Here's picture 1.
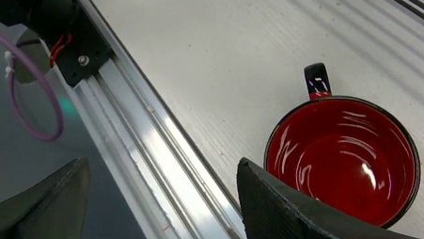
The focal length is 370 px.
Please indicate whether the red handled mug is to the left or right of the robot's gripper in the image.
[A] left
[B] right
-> B
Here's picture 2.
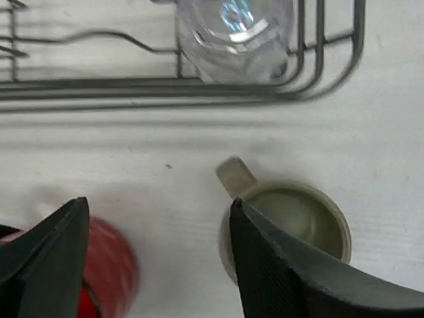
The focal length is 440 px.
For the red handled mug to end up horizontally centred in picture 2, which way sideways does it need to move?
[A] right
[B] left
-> A
